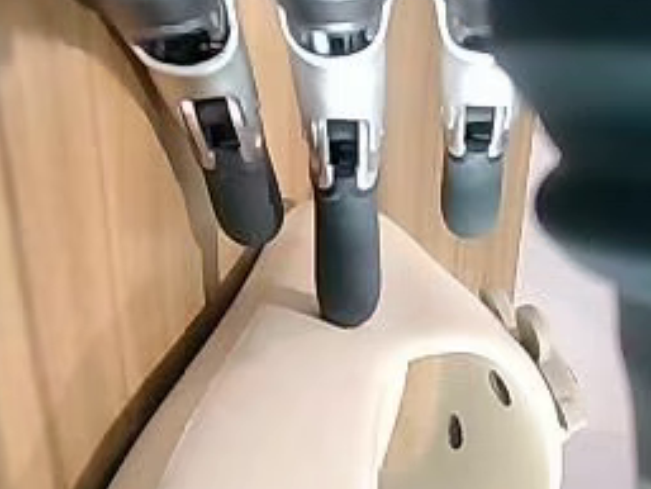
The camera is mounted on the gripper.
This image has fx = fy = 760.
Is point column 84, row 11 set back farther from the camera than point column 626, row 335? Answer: yep
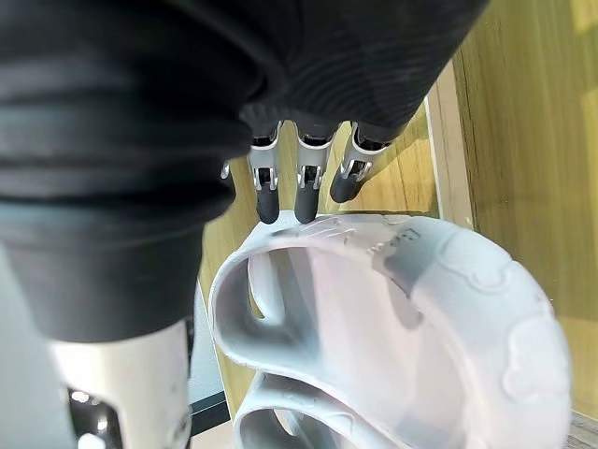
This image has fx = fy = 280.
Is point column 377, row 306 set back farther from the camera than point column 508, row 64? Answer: nope
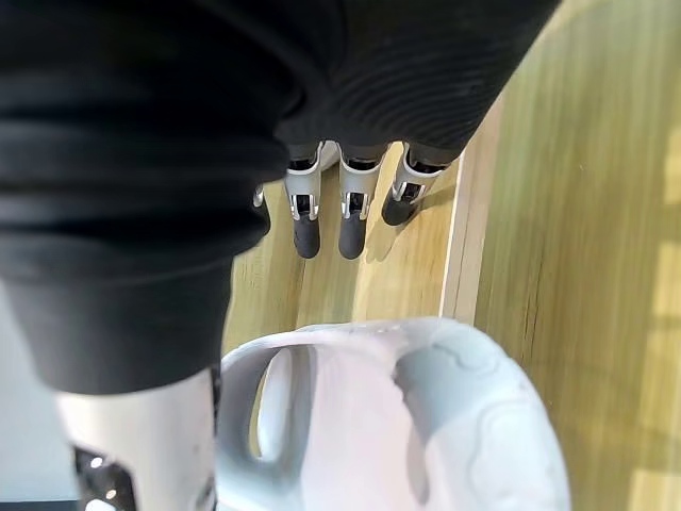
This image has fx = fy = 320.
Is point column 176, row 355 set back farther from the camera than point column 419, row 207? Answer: nope
